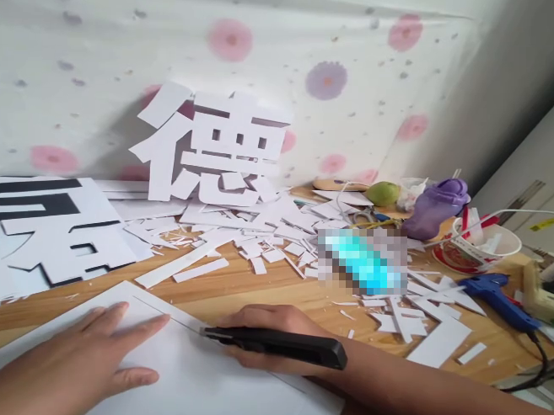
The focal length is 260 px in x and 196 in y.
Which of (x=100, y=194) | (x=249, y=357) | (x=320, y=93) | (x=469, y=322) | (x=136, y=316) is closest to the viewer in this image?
(x=249, y=357)

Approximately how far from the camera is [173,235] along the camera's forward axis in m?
0.463

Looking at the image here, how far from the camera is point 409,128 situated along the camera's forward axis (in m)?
0.711

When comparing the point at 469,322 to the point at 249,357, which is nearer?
the point at 249,357

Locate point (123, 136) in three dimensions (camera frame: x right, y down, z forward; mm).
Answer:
(-296, -184, 522)

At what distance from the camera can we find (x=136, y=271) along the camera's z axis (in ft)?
1.243

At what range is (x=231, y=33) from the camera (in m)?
0.452

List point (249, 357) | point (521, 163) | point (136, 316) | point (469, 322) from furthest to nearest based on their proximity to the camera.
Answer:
point (521, 163)
point (469, 322)
point (136, 316)
point (249, 357)

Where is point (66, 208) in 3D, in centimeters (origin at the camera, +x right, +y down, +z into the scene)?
(-34.8, 0.4, 44.7)

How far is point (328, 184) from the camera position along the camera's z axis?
70.1 centimetres

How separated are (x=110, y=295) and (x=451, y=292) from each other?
0.488 meters

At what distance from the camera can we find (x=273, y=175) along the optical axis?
0.555 meters

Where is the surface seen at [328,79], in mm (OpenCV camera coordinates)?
(109, -358, 557)

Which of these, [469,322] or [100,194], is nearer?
[469,322]

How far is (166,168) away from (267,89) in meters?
0.291

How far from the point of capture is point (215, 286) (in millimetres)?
369

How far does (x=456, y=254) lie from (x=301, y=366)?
1.204 feet

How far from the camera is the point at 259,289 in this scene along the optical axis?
373mm

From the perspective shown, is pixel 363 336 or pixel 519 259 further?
pixel 519 259

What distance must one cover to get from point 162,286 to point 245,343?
171 mm

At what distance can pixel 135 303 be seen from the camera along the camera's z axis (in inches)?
12.69

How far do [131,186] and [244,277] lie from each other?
351 mm

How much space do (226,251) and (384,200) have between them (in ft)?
1.400
